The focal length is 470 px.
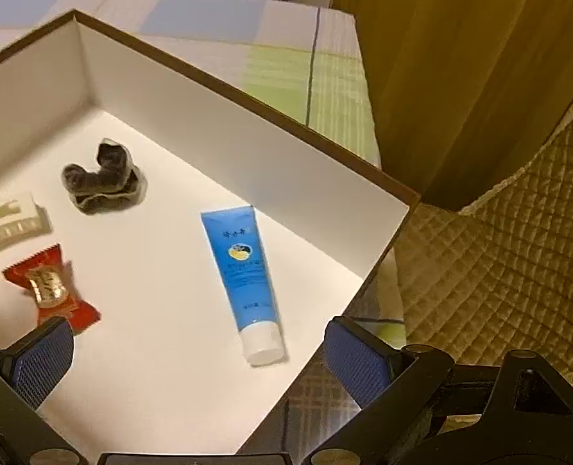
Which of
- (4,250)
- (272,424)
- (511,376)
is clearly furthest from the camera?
(4,250)

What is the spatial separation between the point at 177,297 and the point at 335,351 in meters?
0.254

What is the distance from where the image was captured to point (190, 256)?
1.259ft

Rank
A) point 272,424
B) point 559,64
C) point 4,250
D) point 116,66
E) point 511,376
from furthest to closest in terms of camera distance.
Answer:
1. point 559,64
2. point 116,66
3. point 4,250
4. point 272,424
5. point 511,376

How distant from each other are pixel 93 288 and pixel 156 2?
1.406ft

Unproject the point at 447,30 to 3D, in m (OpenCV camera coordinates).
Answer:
(0.266, -0.309, 0.682)

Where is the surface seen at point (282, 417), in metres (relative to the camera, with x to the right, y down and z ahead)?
(0.001, 0.131, 0.325)

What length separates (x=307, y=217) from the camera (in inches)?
15.18

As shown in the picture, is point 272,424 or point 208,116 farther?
point 208,116

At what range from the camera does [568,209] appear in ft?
2.227

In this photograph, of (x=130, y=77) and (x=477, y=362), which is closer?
(x=130, y=77)

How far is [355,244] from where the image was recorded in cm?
37.0

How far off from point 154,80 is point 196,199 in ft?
0.361

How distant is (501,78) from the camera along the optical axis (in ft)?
2.469

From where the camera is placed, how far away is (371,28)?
2.258 ft

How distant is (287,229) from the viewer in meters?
0.411

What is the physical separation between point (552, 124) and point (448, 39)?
12.45 inches

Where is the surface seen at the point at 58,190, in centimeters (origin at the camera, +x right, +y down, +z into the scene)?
(-20.4, -3.7, 39.7)

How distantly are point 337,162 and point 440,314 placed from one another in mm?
537

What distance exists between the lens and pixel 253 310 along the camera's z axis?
0.339 metres

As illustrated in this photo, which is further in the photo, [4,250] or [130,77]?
[130,77]

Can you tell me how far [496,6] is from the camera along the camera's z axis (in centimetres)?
63.8

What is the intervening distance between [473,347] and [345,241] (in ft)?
1.639
